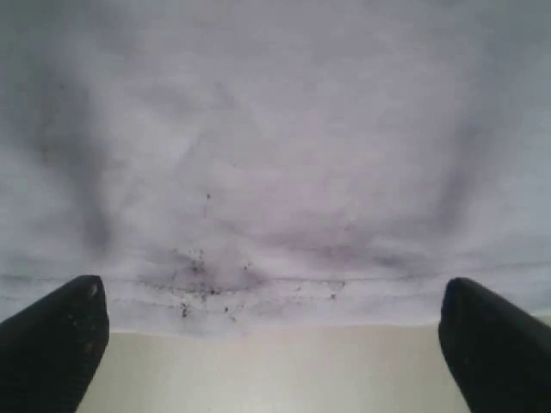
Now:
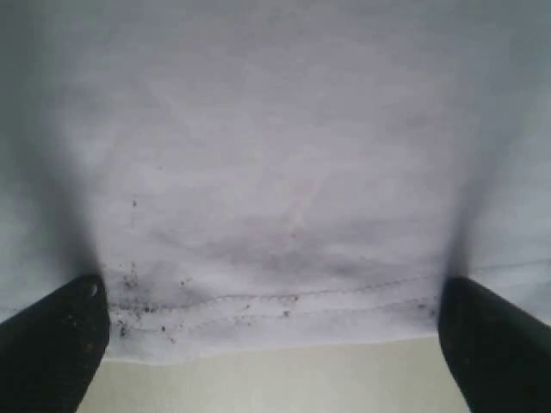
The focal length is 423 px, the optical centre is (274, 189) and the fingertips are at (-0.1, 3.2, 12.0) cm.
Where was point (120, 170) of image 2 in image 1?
[198, 165]
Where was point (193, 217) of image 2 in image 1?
[259, 209]
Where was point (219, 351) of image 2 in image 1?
[272, 328]
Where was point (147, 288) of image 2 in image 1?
[212, 273]
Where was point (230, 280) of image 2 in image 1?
[287, 266]
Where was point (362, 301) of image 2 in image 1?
[402, 289]
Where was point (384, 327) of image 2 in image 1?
[420, 312]
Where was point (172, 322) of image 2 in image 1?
[234, 303]
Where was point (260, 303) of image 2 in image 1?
[310, 286]
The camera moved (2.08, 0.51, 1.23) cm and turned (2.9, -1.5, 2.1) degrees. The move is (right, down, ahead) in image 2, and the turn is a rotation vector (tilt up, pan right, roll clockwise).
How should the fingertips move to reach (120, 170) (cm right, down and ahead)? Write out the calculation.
In image 1: (198, 165)
Lens distortion: small
Without the rotation = (198, 165) rotated by (-2.9, 1.5, -2.1) degrees = (209, 189)
Parallax in x = 209 - 120 = 89 px
Pixels from centre = 209 - 274 = -65 px
Depth = (focal length * move right - pixels from centre * move ahead) / parallax = (423 * 2.08 - (-65) * 1.23) / 89 = (879.84 - (-79.95)) / 89 = 959.79 / 89 = 10.8 cm
Right of the camera = (x - centre x) * depth / focal length = (120 - 274) * 10.8 / 423 = -3.9 cm
Down from the camera = (y - centre y) * depth / focal length = (170 - 189) * 10.8 / 423 = -0.5 cm
From the fingertips = (right, down, depth) - fingertips = (-3.9, -0.5, 10.8) - (-0.1, 3.2, 12.0) = (-3.8, -3.7, -1.2) cm
Is that point where the fingertips would close? no
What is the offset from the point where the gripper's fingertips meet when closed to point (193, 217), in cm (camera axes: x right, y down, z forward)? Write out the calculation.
In image 1: (259, 209)
Lens distortion: small
Without the rotation = (259, 209) rotated by (-2.9, 1.5, -2.1) degrees = (271, 231)
Parallax in x = 271 - 193 = 78 px
Pixels from centre = 271 - 274 = -3 px
Depth = (focal length * move right - pixels from centre * move ahead) / parallax = (423 * 2.08 - (-3) * 1.23) / 78 = (879.84 - (-3.69)) / 78 = 883.53 / 78 = 11.3 cm
Right of the camera = (x - centre x) * depth / focal length = (193 - 274) * 11.3 / 423 = -2.2 cm
Down from the camera = (y - centre y) * depth / focal length = (217 - 189) * 11.3 / 423 = 0.7 cm
From the fingertips = (right, down, depth) - fingertips = (-2.2, 0.7, 11.3) - (-0.1, 3.2, 12.0) = (-2.1, -2.5, -0.7) cm
Is that point where the fingertips would close? no
